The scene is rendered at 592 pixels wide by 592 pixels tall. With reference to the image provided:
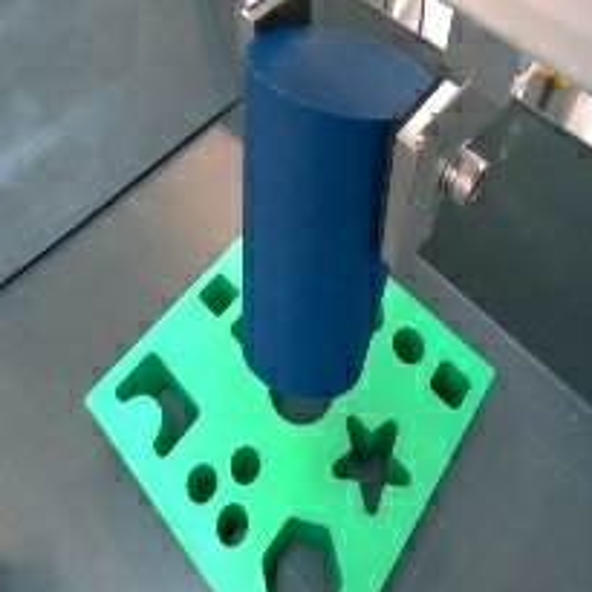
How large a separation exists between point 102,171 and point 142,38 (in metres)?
0.127

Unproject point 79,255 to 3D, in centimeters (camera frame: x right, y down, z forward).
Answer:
(-22.5, -3.2, 47.6)

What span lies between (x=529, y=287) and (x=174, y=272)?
1.128ft

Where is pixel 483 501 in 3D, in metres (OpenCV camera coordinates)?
(0.154, 0.126, 0.365)

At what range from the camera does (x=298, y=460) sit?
0.331 metres

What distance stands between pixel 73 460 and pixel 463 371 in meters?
0.326

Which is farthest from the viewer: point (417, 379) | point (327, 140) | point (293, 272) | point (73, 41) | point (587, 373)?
point (73, 41)

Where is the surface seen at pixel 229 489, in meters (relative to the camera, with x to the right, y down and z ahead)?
(-0.046, 0.102, 0.323)

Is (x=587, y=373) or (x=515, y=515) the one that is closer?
(x=515, y=515)

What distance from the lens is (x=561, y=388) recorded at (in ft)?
1.337

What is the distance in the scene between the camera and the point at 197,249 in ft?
1.571

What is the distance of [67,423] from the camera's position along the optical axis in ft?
1.301

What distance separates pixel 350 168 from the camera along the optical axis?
0.114m

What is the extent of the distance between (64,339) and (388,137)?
0.405m

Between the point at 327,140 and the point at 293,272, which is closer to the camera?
the point at 327,140

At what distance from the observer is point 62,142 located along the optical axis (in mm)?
478

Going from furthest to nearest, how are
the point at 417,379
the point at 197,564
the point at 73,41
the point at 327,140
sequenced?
the point at 73,41, the point at 417,379, the point at 197,564, the point at 327,140

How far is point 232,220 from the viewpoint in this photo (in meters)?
0.496

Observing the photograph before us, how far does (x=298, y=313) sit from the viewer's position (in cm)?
14.1

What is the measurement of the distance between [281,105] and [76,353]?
38.1 cm

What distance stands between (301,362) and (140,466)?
22.3 cm

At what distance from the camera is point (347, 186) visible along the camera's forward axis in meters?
0.117

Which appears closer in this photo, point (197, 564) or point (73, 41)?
point (197, 564)
